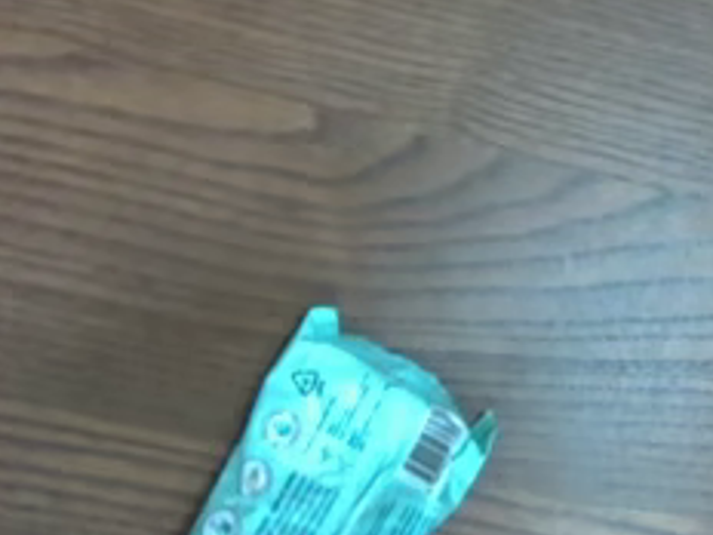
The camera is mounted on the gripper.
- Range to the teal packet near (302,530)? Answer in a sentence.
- The distance between the lens and the teal packet near (302,530) is 13.3 inches.
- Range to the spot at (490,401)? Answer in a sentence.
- The distance between the lens and the spot at (490,401) is 14.1 inches.
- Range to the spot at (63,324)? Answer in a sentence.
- The distance between the lens and the spot at (63,324) is 14.7 inches.
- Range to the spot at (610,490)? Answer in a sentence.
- The distance between the lens and the spot at (610,490) is 13.9 inches.
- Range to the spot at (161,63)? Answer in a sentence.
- The distance between the lens and the spot at (161,63) is 14.9 inches.
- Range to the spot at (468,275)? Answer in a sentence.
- The distance between the lens and the spot at (468,275) is 14.3 inches.
